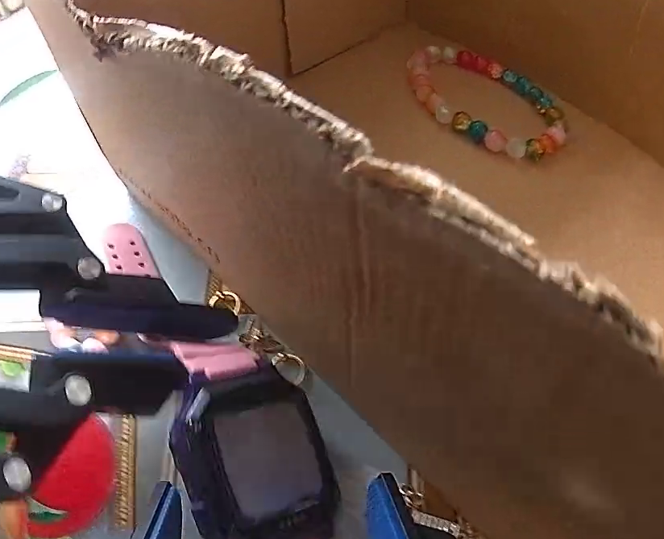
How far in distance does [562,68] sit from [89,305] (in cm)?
24.3

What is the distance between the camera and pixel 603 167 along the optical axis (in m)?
0.215

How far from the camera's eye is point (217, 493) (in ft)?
0.376

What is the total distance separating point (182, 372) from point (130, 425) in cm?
3.6

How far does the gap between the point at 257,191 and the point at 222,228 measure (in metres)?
0.041

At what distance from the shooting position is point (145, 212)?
21.1 cm

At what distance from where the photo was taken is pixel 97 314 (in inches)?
5.30

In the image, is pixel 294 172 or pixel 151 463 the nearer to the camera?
pixel 294 172

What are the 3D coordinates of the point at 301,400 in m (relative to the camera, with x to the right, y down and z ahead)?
(-0.008, 0.037, 0.139)

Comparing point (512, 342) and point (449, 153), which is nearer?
point (512, 342)

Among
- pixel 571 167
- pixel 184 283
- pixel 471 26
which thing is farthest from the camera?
pixel 471 26

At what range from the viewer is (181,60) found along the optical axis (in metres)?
0.085

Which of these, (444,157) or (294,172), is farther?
(444,157)

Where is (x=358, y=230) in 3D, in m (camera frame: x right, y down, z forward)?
(0.004, -0.006, 0.079)

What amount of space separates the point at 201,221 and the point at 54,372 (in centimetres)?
6.5

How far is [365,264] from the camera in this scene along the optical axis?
8.5 cm

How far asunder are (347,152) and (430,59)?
0.229 metres

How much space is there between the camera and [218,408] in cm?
12.6

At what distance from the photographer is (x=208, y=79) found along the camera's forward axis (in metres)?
0.083

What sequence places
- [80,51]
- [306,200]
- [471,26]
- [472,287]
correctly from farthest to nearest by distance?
1. [471,26]
2. [80,51]
3. [306,200]
4. [472,287]

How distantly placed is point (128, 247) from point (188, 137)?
4.02 inches

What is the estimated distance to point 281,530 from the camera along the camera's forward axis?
115 millimetres

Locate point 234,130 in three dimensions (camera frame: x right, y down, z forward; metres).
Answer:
(-0.017, -0.027, 0.090)
